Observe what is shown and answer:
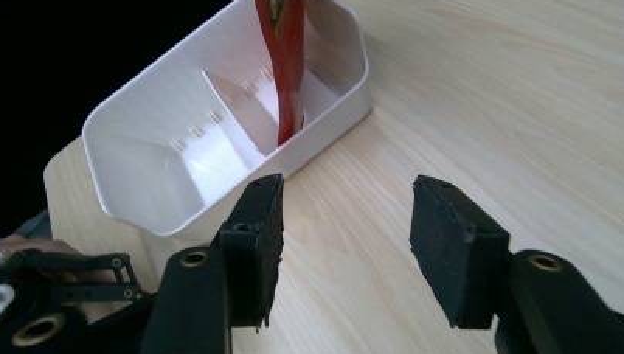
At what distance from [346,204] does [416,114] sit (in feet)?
0.337

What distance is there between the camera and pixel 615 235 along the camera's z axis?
0.211 metres

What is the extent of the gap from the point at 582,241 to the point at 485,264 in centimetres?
20.2

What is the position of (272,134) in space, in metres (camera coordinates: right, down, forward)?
(-0.040, -0.043, 0.340)

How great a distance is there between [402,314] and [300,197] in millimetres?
127

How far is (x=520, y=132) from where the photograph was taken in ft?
0.855

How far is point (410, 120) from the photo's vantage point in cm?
30.0

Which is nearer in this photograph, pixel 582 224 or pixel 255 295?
pixel 255 295

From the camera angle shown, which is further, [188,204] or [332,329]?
[188,204]

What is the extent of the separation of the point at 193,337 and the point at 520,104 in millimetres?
301

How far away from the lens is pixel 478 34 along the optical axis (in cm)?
31.6

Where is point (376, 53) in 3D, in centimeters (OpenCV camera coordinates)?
(6.7, -12.9, 35.0)

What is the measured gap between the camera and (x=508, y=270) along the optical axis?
6.8 centimetres

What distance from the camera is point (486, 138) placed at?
26.7cm

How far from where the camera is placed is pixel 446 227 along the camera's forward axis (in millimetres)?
80

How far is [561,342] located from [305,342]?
0.225 m

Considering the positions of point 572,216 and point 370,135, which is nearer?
point 572,216

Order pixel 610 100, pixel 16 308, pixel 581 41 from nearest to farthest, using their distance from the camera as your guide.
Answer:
pixel 16 308
pixel 610 100
pixel 581 41

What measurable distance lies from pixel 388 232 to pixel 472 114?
0.123m

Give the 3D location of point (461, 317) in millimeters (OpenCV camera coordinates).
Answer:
(34, 32, 75)

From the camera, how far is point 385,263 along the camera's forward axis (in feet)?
0.827

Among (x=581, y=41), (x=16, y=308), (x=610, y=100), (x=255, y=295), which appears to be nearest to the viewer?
(x=255, y=295)

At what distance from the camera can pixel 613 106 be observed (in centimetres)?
24.5
